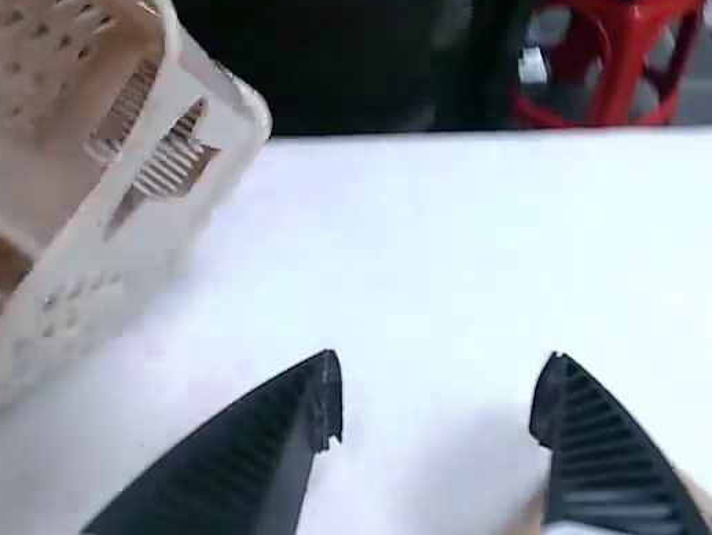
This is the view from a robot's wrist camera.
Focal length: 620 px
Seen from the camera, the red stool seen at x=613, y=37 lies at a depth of 1031 mm.
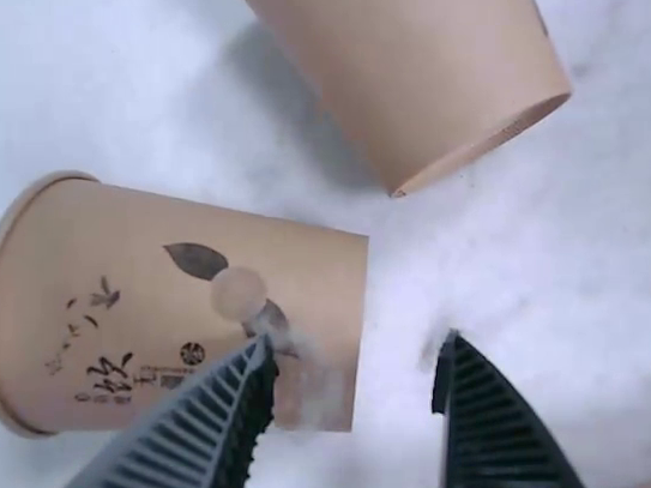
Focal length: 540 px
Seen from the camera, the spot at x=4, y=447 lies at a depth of 185 mm.
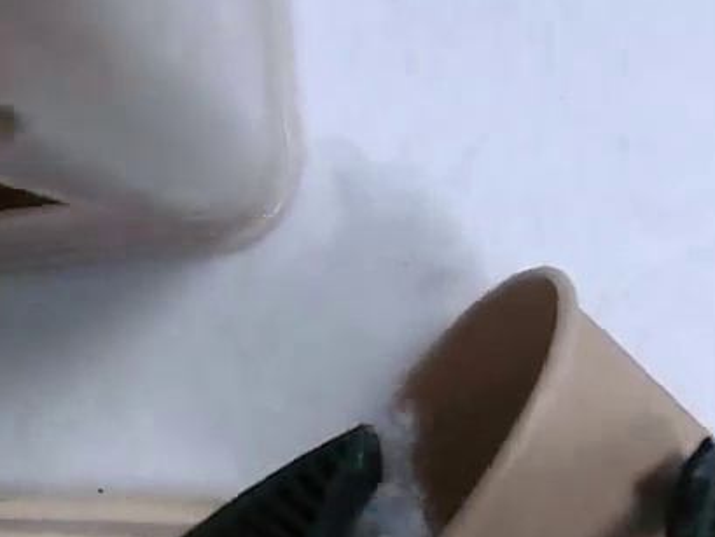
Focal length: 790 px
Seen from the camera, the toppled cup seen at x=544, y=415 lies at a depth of 105 mm.
